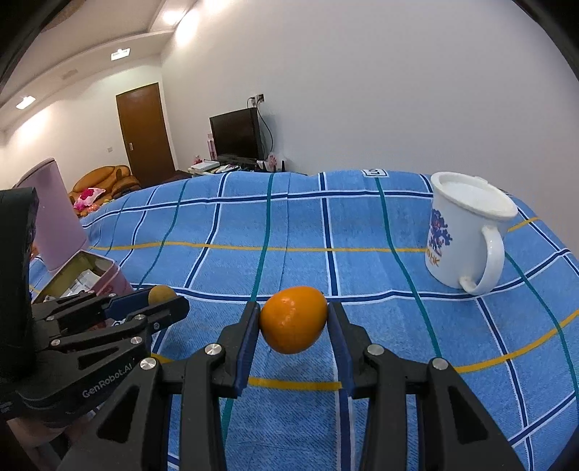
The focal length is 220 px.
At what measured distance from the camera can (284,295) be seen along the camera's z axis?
0.379ft

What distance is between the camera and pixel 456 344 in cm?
13.2

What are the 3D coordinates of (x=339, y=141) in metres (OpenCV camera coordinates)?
(0.289, -0.659, 1.222)

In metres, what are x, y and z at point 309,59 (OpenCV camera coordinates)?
(0.106, -1.195, 1.012)

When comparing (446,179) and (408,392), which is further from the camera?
(446,179)

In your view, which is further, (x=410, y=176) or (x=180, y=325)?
(x=410, y=176)

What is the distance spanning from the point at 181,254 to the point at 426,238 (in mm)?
319

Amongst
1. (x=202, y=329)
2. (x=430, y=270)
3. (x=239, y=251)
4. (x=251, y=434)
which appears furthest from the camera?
(x=239, y=251)

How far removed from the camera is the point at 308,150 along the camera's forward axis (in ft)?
4.679

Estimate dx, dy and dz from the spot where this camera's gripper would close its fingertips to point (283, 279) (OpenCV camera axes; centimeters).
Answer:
(-1.0, -0.7, 9.2)

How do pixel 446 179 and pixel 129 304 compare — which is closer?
pixel 129 304

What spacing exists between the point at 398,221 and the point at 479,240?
125 millimetres

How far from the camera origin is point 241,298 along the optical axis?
20.5 cm

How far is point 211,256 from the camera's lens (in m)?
0.258

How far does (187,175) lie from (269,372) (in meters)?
4.019

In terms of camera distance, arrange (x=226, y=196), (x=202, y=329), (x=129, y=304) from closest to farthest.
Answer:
1. (x=129, y=304)
2. (x=202, y=329)
3. (x=226, y=196)

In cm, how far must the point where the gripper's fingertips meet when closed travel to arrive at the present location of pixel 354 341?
5.2

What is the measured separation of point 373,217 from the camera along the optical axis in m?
0.266

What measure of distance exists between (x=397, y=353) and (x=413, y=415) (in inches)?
1.96

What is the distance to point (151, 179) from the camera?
3478 millimetres

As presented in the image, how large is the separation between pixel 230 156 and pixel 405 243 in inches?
79.97

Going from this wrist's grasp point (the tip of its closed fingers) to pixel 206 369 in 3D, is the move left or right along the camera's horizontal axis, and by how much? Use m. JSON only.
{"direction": "left", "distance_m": 0.031}

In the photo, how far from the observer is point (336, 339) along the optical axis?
0.308 ft

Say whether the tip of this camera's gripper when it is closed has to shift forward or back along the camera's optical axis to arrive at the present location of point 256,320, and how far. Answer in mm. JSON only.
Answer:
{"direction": "back", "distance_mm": 21}

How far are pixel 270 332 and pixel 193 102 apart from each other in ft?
10.418

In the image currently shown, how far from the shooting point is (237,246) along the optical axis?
0.271m

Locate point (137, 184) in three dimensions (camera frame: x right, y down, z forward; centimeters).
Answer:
(-231.3, -96.5, 262.8)
